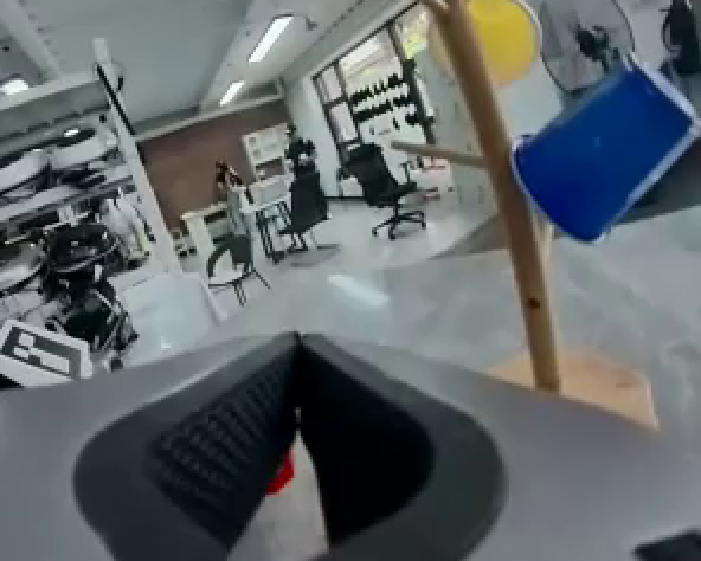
Question: Depth to point (325, 311), please.
(A) 405 mm
(B) 605 mm
Answer: B

Question: Of point (489, 53) and point (316, 294), which one is farther from the camera?
(A) point (316, 294)
(B) point (489, 53)
Answer: A

Question: What's the camera depth reading for point (410, 190)?
(A) 3822 mm
(B) 2419 mm
(C) 6038 mm
(D) 9541 mm
Answer: A

Question: How far is point (621, 256) from me, looking through this camera?
(A) 425 mm
(B) 1098 mm
(C) 683 mm
Answer: A

Question: distance camera point (188, 88)
(A) 3968 mm
(B) 2428 mm
Answer: A

